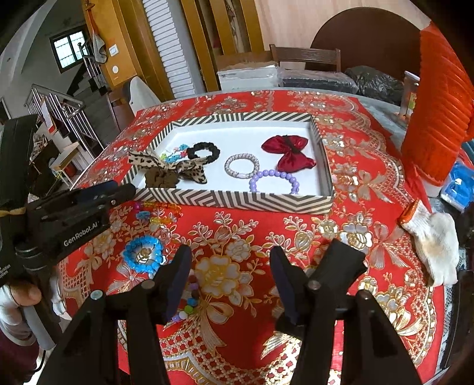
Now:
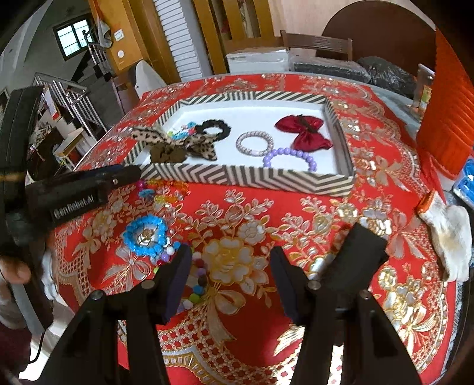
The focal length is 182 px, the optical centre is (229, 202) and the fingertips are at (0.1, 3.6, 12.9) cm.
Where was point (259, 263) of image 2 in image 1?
[245, 277]
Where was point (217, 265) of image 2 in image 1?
[208, 280]
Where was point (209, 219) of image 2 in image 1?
[200, 239]
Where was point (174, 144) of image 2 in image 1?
[167, 168]
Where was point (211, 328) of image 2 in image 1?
[204, 336]
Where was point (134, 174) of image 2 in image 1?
[130, 192]
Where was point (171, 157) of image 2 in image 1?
[164, 181]
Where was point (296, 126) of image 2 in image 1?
[282, 146]
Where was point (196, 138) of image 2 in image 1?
[187, 163]
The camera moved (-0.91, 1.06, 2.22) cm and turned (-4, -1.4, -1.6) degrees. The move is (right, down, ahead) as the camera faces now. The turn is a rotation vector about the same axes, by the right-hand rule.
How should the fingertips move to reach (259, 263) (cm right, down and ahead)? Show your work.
Same point in image 1: (245, 277)
Lens distortion: small
With the camera's turn undone = (245, 277) rotated by (4, 1.4, 1.6) degrees = (247, 263)
Shift in x = 247 - 259 = -12 px
Pixels from centre = 247 - 229 = 18 px
Depth = (focal length · move right - pixels from centre · move ahead) / shift = (182 · (-0.91) - 18 · 2.22) / (-12) = (-165.62 - 39.96) / (-12) = -205.58 / (-12) = 17.1 cm
Right of the camera ≈ 3.0 cm
Down from the camera ≈ 6.0 cm
From the fingertips = (right, down, depth) - fingertips = (3.0, 6.0, 17.1) - (0.1, 3.6, 12.9) = (2.9, 2.4, 4.2) cm
Would the fingertips close on that exact spot? no
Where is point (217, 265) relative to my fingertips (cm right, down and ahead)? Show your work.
Same point in image 1: (208, 280)
Lens distortion: small
With the camera's turn undone = (208, 280) rotated by (4, 1.4, 1.6) degrees = (211, 265)
Shift in x = 211 - 217 = -6 px, too small to triangulate
Depth ≈ 17.2 cm
Right of the camera ≈ -1.1 cm
Down from the camera ≈ 6.2 cm
From the fingertips = (right, down, depth) - fingertips = (-1.1, 6.2, 17.2) - (0.1, 3.6, 12.9) = (-1.2, 2.6, 4.3) cm
Would the fingertips close on that exact spot? no
